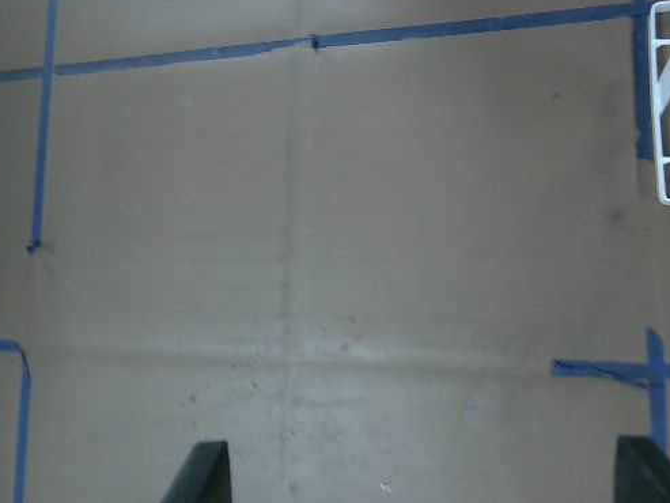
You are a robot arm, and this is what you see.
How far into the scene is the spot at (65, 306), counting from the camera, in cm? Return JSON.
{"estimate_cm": 54.4}
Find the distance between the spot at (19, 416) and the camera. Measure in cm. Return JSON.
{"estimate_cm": 55.1}
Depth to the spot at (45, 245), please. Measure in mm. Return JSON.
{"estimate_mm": 556}
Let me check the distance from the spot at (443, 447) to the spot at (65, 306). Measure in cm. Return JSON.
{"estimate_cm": 33.0}
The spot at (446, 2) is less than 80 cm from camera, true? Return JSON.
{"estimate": true}
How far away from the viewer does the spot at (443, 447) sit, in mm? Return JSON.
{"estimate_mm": 430}
